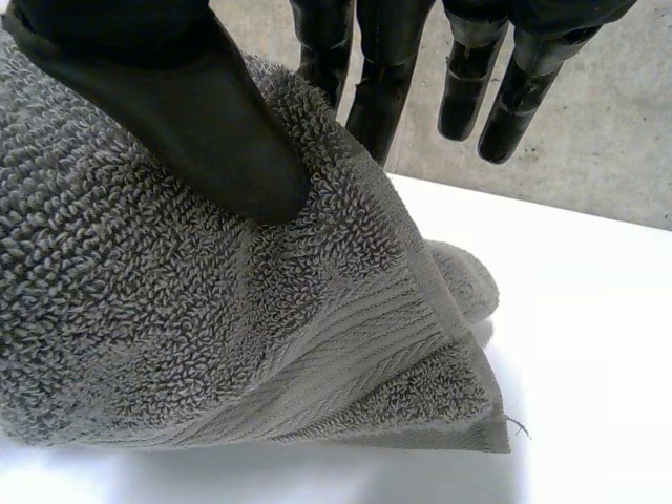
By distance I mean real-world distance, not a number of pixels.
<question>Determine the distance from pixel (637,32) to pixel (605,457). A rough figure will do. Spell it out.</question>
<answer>fifty-two centimetres</answer>
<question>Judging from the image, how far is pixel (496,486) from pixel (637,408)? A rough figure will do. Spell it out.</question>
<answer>thirteen centimetres</answer>
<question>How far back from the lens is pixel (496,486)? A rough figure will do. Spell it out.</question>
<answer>twenty-four centimetres</answer>
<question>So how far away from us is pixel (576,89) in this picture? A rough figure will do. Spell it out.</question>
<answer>fifty-six centimetres</answer>
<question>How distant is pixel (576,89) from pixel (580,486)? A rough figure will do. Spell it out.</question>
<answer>fifty-two centimetres</answer>
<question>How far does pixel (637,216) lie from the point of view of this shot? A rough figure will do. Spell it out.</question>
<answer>fifty-eight centimetres</answer>
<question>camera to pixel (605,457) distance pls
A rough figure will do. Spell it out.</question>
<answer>twenty-six centimetres</answer>
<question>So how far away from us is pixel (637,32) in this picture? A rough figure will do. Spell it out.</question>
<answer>fifty-one centimetres</answer>
